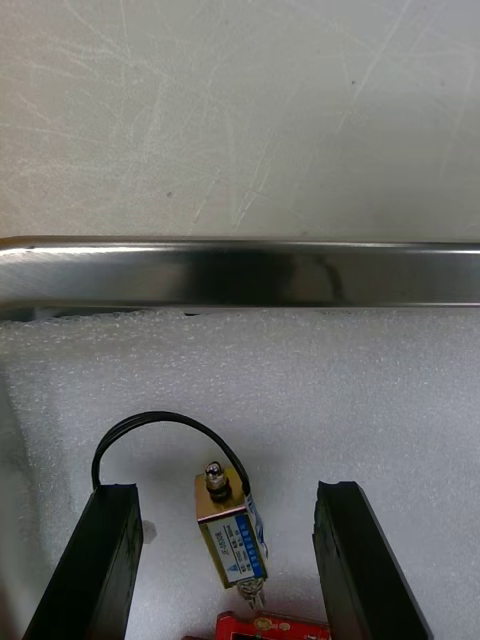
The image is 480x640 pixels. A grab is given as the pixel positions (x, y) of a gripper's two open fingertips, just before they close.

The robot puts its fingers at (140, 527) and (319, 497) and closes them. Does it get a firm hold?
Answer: Yes

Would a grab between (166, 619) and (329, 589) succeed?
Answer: No

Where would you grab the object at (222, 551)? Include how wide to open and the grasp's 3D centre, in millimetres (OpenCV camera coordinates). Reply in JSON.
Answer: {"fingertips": [[169, 525], [290, 491]], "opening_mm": 37, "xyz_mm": [0, 58, 114]}

